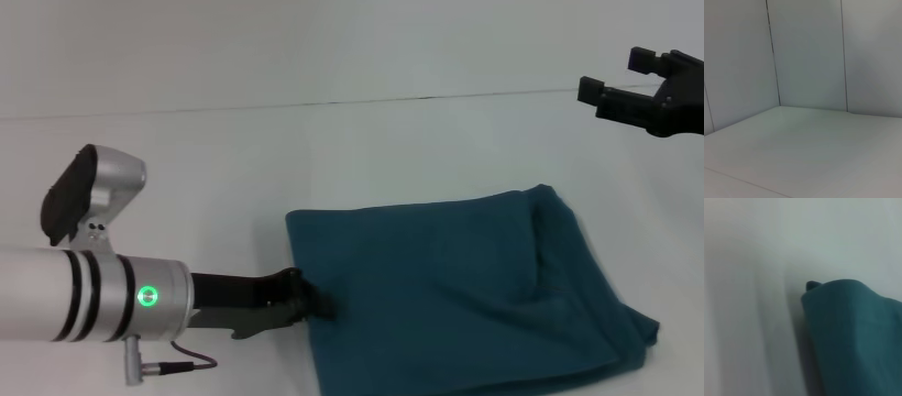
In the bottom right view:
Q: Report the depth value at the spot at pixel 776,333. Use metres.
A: I'd say 0.213 m.
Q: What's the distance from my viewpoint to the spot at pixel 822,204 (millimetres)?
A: Its depth is about 301 mm.
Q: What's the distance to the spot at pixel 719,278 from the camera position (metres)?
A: That's 0.190 m.
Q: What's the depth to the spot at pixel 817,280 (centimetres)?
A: About 26.4 cm.
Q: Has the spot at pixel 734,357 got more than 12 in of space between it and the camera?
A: No
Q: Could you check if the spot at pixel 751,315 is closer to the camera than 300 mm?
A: Yes
